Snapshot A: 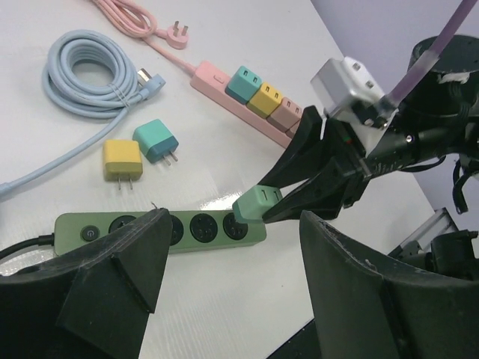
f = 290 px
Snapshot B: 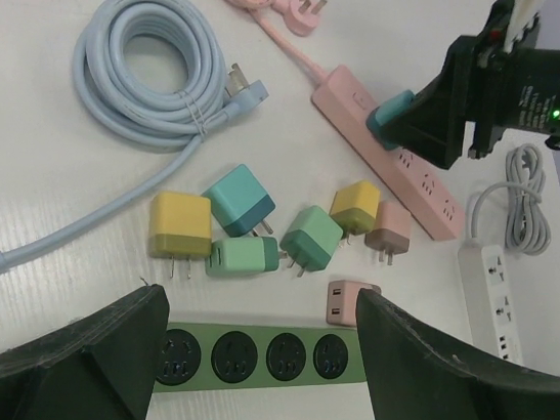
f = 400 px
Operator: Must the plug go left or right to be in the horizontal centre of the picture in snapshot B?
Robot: Left.
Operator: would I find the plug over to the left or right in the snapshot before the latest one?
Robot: Left.
